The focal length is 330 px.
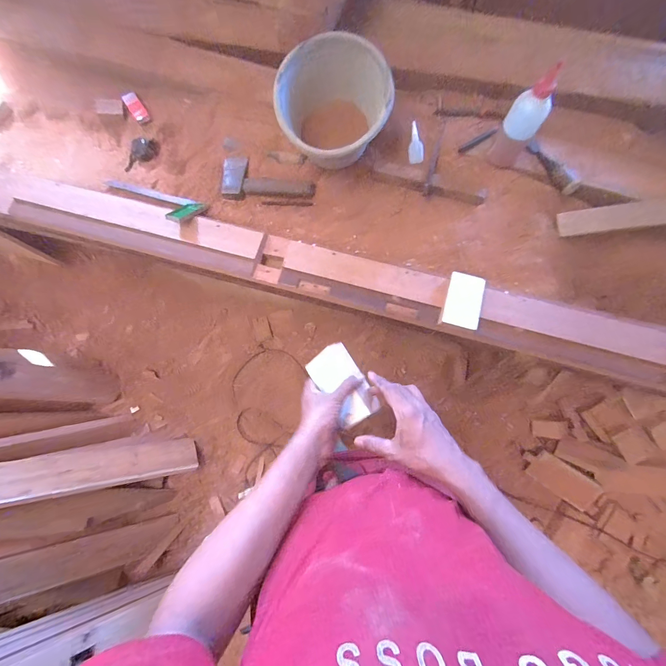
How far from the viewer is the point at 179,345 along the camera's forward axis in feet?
5.296

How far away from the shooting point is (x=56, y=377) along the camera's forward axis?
1.404 meters

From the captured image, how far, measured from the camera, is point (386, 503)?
1.145 feet

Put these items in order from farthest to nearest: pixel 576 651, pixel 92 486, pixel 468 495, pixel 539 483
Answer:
pixel 539 483, pixel 92 486, pixel 468 495, pixel 576 651

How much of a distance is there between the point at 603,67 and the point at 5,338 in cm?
258.0

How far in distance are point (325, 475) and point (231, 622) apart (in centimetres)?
20.9

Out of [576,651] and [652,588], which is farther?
[652,588]

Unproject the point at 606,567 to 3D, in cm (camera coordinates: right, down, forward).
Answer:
(111.8, 95.8, 135.9)

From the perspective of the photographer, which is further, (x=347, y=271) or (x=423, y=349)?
(x=423, y=349)

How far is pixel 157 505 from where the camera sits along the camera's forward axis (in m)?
1.442

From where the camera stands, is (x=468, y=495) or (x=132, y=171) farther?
(x=132, y=171)

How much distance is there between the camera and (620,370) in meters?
0.760

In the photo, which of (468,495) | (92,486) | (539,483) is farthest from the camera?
(539,483)

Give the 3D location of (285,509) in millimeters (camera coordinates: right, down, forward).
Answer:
(-57, 210, 395)

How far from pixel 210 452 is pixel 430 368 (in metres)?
1.041

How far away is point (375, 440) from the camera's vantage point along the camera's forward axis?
452 millimetres

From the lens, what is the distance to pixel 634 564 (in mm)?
1375

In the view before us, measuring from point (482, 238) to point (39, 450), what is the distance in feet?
5.820

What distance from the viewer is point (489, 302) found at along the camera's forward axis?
2.444 ft

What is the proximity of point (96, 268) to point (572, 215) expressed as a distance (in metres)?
1.922

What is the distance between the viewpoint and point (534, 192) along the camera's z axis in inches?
31.88

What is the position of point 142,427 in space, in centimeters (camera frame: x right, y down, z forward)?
(-85.4, 42.2, 148.8)

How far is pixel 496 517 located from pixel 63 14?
1.901 metres
